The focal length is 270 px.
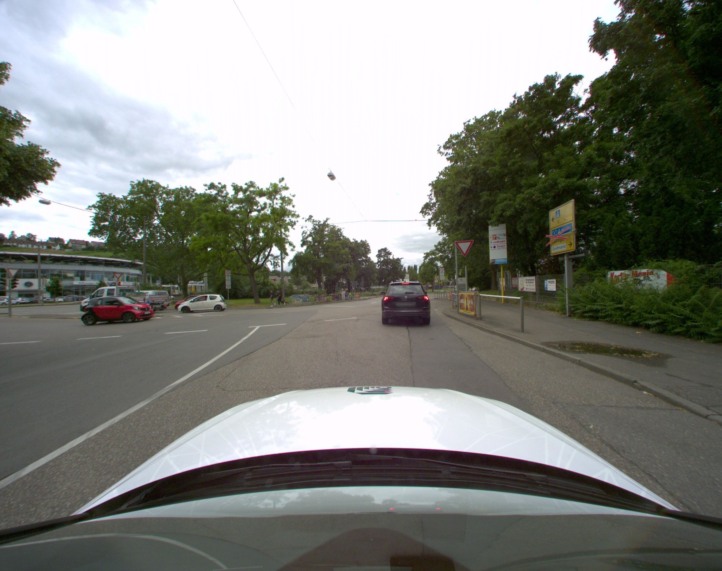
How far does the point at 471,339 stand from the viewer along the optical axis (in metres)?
7.07

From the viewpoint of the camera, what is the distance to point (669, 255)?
748cm

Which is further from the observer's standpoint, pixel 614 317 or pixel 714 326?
pixel 614 317

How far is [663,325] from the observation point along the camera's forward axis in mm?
6358

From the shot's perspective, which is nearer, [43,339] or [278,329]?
[278,329]

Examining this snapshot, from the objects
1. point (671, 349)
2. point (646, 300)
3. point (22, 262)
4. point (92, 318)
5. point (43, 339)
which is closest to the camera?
point (671, 349)

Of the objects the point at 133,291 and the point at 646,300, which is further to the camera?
the point at 133,291

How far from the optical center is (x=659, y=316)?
6.39 m

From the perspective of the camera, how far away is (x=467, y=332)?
812 cm

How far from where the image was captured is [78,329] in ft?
43.3

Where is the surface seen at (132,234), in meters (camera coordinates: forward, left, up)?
(39.64, 34.32, 7.08)

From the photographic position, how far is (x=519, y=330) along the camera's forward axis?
24.8ft

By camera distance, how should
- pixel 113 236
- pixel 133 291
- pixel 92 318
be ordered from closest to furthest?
pixel 92 318 → pixel 133 291 → pixel 113 236

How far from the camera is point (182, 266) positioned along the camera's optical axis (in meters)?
42.5

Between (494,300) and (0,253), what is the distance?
11268cm

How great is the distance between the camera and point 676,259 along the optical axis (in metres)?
7.52

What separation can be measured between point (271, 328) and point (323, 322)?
6.61ft

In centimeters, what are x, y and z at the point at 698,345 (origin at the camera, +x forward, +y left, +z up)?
(524, -644, -117)

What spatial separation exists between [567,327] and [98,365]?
11.7 meters

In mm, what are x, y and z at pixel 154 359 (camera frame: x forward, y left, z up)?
(6091, 4775, -1672)

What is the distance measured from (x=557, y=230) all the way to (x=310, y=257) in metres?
29.0

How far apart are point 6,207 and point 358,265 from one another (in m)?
48.5

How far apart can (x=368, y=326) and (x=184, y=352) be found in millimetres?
5376
